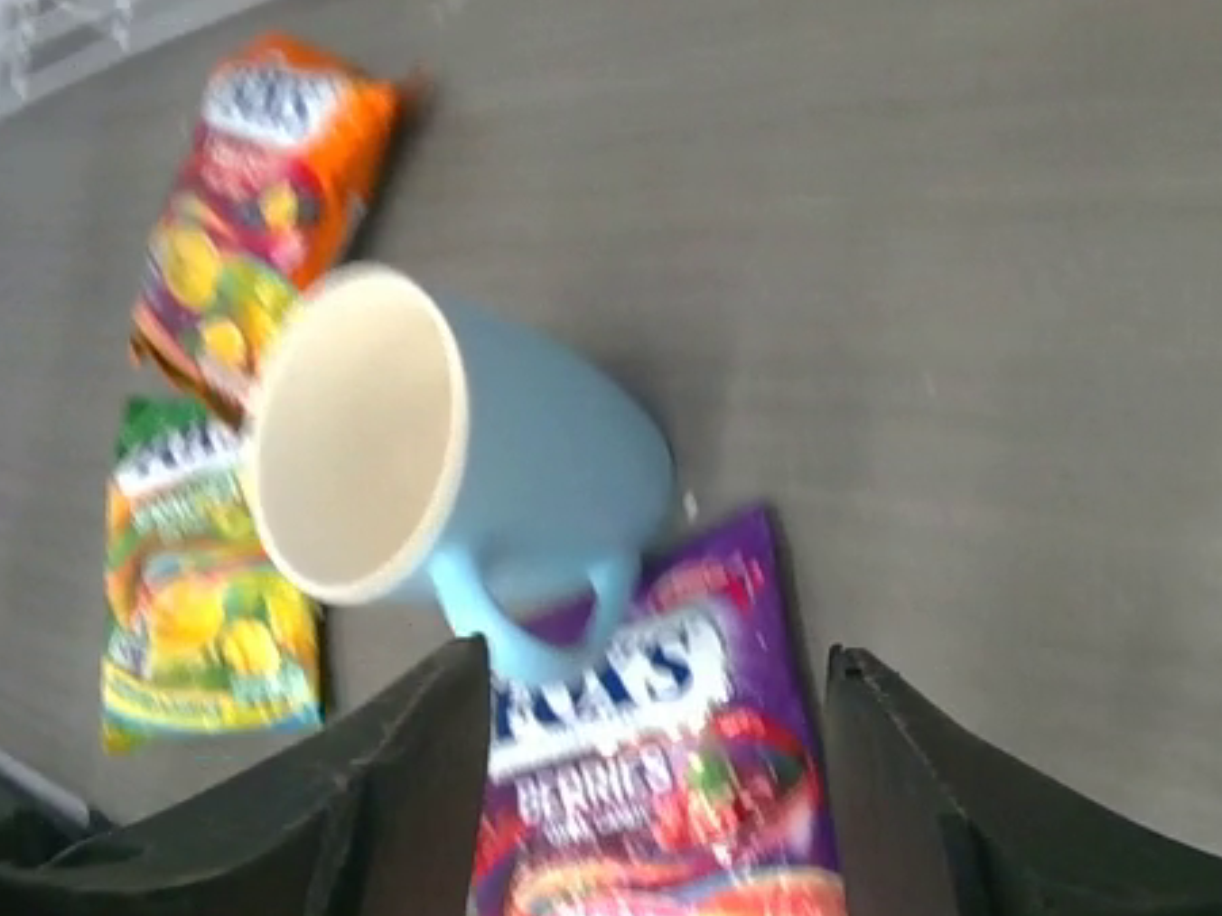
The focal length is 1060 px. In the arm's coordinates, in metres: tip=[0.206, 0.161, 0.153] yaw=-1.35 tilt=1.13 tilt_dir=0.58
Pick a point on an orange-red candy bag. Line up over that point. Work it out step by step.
Orange-red candy bag: at (296, 131)
Where the gripper would land: (1010, 673)
Gap right in the image ≈ -0.249 m
Gap up in the image ≈ 0.202 m
Image right, in the arm's axes = (cos(yaw), sin(yaw)) = (cos(-1.35), sin(-1.35)) = (0.219, -0.976)
Image up, in the arm's axes = (-sin(yaw), cos(yaw)) = (0.976, 0.219)
Move = gap right · image right + gap up · image up = -0.249 · (0.219, -0.976) + 0.202 · (0.976, 0.219) = (0.143, 0.287) m
New position = tip + move = (0.206, 0.161) + (0.143, 0.287) = (0.349, 0.448) m
Length of the move = √(0.143² + 0.287²) = 0.321 m
Lined up before the move (within 0.02 m)? 0.321 ≥ 0.02, so no
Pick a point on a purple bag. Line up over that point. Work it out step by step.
Purple bag: at (657, 884)
Where the gripper would land: (1010, 673)
Gap right in the image ≈ -0.090 m
Gap up in the image ≈ -0.058 m
Image right, in the arm's axes = (cos(yaw), sin(yaw)) = (cos(-1.35), sin(-1.35)) = (0.219, -0.976)
Image up, in the arm's axes = (-sin(yaw), cos(yaw)) = (0.976, 0.219)
Move = gap right · image right + gap up · image up = -0.090 · (0.219, -0.976) + (-0.058) · (0.976, 0.219) = (-0.076, 0.075) m
New position = tip + move = (0.206, 0.161) + (-0.076, 0.075) = (0.130, 0.236) m
Length of the move = √((-0.076)² + 0.075²) = 0.107 m
Lined up before the move (within 0.02 m)? 0.107 ≥ 0.02, so no
